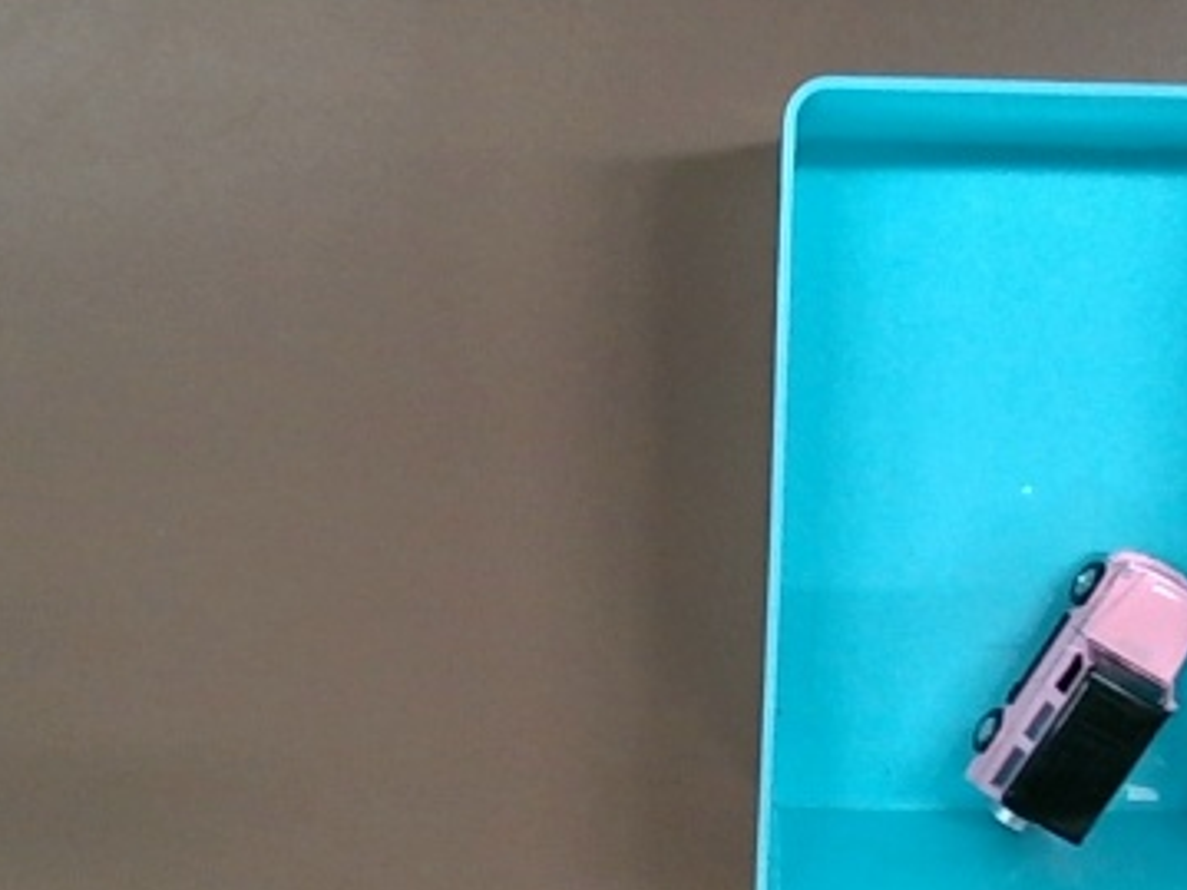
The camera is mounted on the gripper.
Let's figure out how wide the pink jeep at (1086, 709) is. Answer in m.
My estimate is 0.058 metres.

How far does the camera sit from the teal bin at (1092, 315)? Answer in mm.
548 millimetres from the camera.

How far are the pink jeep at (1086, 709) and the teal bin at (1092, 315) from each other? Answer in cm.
Around 16.8 centimetres, point to point.

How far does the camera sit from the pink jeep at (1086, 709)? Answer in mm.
It's about 530 millimetres away.

